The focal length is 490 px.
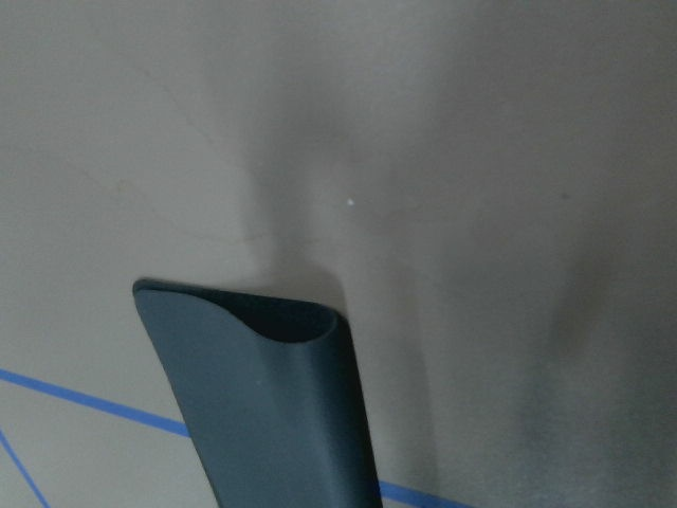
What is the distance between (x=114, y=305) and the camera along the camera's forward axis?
21.4 cm

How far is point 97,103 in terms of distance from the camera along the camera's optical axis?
161mm

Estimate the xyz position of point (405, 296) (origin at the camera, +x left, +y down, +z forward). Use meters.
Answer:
(-0.020, 0.014, 0.149)

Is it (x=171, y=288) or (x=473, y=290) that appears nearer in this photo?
(x=473, y=290)

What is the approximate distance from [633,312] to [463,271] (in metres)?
0.043

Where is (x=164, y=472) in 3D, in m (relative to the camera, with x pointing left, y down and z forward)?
(0.097, 0.123, 0.272)

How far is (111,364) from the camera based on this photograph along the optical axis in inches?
9.45

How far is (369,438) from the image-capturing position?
188mm

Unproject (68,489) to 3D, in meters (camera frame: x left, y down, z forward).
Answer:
(0.193, 0.170, 0.347)

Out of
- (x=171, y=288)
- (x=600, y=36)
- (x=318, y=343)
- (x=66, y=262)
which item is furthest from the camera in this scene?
(x=66, y=262)

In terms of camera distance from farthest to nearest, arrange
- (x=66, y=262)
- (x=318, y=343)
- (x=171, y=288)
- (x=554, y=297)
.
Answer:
(x=66, y=262) → (x=171, y=288) → (x=318, y=343) → (x=554, y=297)

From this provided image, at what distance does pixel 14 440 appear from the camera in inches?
13.58

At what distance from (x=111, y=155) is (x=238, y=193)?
52mm

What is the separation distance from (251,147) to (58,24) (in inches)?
2.91

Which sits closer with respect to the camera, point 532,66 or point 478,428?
point 532,66

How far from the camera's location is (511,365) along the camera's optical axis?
5.75 inches

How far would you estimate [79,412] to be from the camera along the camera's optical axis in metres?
0.280

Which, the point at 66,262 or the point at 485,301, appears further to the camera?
the point at 66,262

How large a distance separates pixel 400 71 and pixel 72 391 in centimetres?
25.4

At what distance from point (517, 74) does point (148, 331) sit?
173mm

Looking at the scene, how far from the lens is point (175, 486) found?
0.903 feet

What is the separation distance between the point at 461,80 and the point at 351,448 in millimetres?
135

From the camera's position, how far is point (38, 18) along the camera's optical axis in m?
0.154
